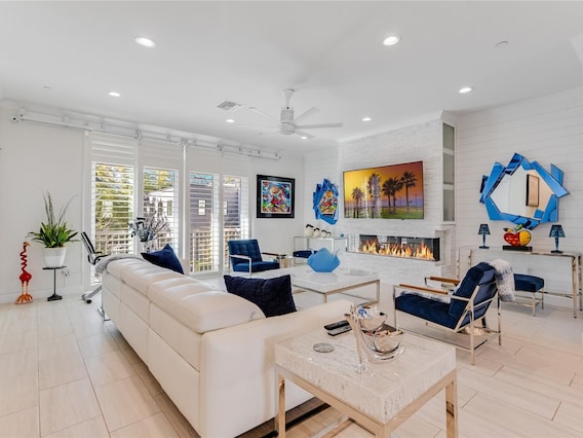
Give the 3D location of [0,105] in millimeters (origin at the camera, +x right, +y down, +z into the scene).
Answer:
(-4122, -1606, 4342)

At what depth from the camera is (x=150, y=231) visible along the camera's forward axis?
519 cm

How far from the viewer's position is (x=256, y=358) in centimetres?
164

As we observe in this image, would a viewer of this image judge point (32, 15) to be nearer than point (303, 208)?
Yes

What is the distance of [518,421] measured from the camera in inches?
76.3

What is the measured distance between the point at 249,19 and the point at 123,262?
257cm

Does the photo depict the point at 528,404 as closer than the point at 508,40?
Yes

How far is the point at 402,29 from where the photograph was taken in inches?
108

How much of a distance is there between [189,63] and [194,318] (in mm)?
2833

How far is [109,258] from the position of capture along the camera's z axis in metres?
3.49

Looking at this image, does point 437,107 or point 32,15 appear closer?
point 32,15

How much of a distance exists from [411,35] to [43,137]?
521cm

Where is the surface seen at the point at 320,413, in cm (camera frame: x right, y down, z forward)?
(18, 123, 198)

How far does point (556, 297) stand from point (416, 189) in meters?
2.41

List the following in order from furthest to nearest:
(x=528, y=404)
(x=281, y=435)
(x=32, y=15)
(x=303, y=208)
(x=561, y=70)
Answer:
(x=303, y=208)
(x=561, y=70)
(x=32, y=15)
(x=528, y=404)
(x=281, y=435)

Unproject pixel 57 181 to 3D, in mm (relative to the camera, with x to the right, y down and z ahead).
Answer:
(-3628, -582, 4775)

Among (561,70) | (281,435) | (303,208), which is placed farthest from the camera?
(303,208)

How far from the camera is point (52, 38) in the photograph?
2843 mm

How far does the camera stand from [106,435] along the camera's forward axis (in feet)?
5.76

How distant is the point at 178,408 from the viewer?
6.15ft

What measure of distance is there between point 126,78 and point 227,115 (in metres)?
1.62

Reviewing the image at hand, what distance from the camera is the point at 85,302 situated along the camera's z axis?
14.5 ft

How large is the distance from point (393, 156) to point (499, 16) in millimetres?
3131
